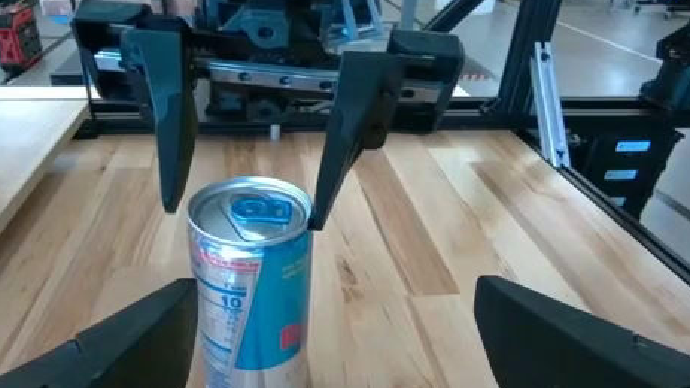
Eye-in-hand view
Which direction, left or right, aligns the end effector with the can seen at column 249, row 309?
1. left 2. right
1
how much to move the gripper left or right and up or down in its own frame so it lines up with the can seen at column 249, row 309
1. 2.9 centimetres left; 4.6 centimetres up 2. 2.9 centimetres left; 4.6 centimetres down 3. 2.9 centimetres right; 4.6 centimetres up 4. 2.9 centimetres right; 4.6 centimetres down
2
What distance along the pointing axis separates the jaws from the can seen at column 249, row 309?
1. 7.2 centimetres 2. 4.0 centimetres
1
